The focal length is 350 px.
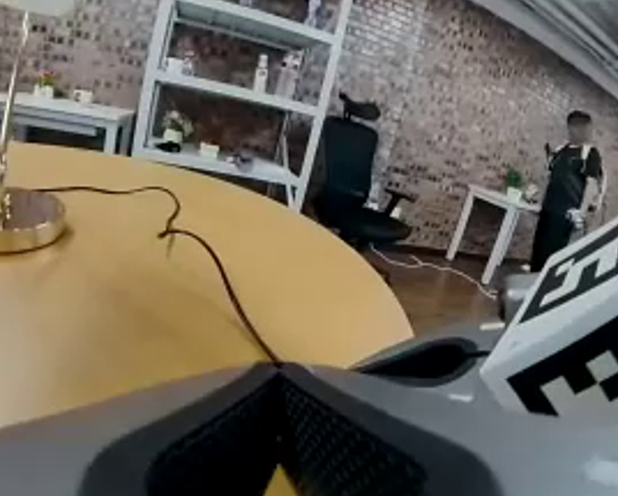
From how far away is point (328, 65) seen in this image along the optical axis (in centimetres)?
175.5

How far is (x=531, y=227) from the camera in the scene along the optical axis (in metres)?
3.673

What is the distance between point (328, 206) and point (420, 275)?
1.122 metres

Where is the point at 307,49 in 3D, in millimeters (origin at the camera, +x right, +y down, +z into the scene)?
(11, -1399, 2210)

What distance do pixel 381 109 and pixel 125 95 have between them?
6.383 ft

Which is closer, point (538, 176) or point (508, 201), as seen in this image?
point (508, 201)

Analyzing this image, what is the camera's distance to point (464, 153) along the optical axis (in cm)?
305.0

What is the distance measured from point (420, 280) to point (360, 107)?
140.4cm

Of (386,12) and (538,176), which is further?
(538,176)

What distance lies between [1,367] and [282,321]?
0.780ft

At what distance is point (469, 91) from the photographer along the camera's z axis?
9.225 feet

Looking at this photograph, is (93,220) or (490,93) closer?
(93,220)

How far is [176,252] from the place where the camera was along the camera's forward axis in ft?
1.350

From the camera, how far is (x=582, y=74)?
3208mm

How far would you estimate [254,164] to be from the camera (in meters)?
1.972

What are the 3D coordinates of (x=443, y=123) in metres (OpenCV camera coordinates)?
(1.209, -1.067, 2.857)

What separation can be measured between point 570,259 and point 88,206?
21.90 inches

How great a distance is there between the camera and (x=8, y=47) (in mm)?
1604

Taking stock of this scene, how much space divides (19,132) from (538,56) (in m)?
4.633

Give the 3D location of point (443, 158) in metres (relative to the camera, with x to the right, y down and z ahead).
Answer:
(1.232, -0.786, 2.993)

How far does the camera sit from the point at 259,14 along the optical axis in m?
1.521

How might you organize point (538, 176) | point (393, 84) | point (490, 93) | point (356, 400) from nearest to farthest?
1. point (356, 400)
2. point (393, 84)
3. point (490, 93)
4. point (538, 176)

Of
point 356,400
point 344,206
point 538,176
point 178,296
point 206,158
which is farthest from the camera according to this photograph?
point 538,176
